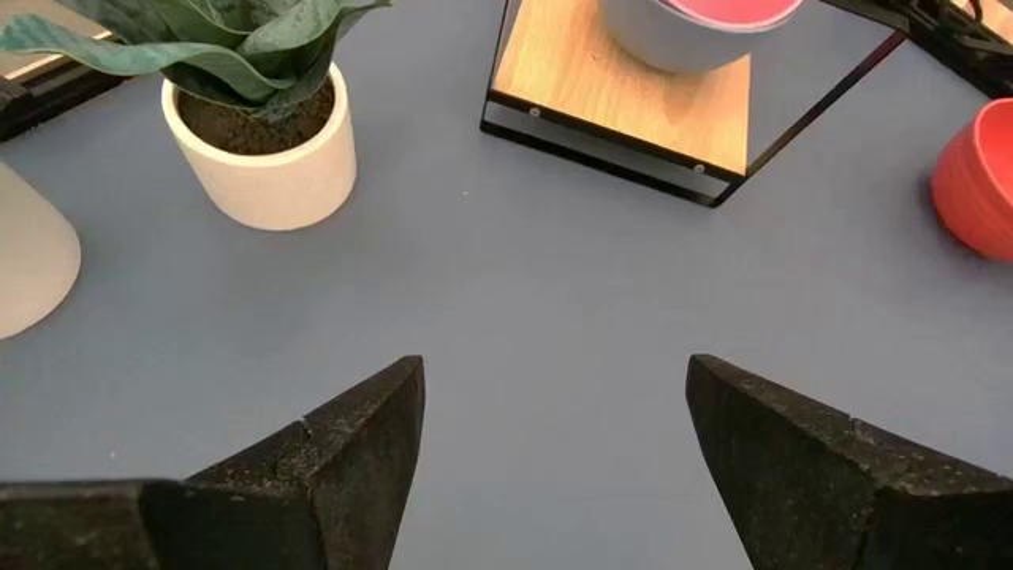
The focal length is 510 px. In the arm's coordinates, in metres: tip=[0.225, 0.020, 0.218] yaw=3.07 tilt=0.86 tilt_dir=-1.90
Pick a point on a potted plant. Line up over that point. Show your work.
Potted plant: pixel (258, 76)
Spot straight below the gripper: (426, 485)
Gap right in the picture ≈ -0.097 m
Gap up in the picture ≈ 0.137 m
Picture right, in the arm's axes = (cos(yaw), sin(yaw)) = (cos(3.07), sin(3.07)) = (-0.997, 0.072)
Picture up, in the arm's axes = (-sin(yaw), cos(yaw)) = (-0.072, -0.997)
Move = gap right × picture right + gap up × picture up = -0.097 × (-0.997, 0.072) + 0.137 × (-0.072, -0.997) = (0.087, -0.144) m
Goal = tip + move = (0.225, 0.020) + (0.087, -0.144) = (0.312, -0.124) m
Distance to move = √(0.087² + (-0.144)²) = 0.168 m
Lined up before the move (within 0.02 m)? 0.168 ≥ 0.02, so no
